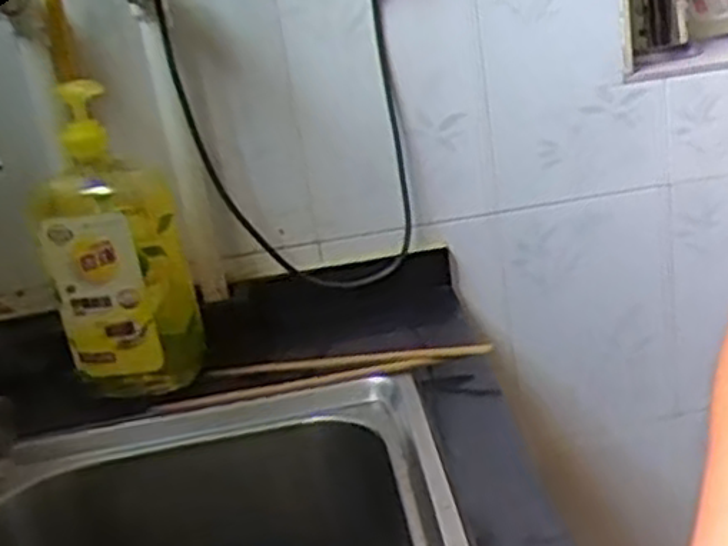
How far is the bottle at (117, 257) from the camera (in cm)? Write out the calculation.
Opposite edges: (65, 81), (156, 394)
Real size ≈ 29.2 cm
Size in pixels = √((156 − 65)² + (394 − 81)²) = 326 px
Focal length ≈ 920 px
Depth = focal length × real size / size in pixels = 920 × 29.2 / 326 = 82.4 cm
